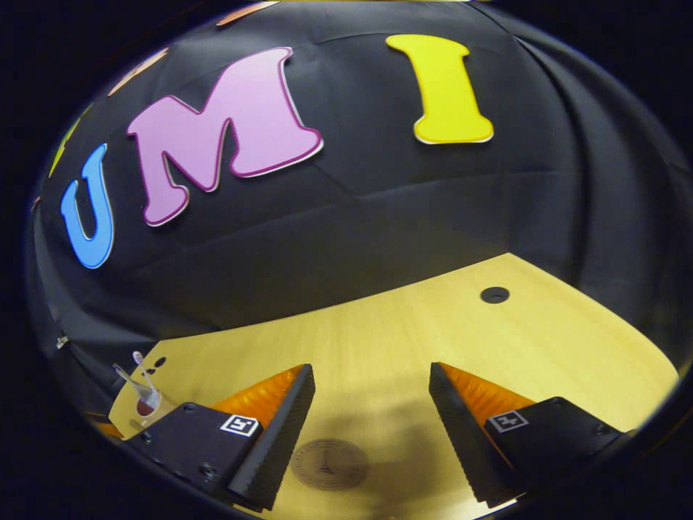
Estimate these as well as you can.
depth offset the surface at (x=442, y=284) relative to the desk at (x=475, y=332): 0.149 m
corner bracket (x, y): no corner bracket in view
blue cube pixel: not visible
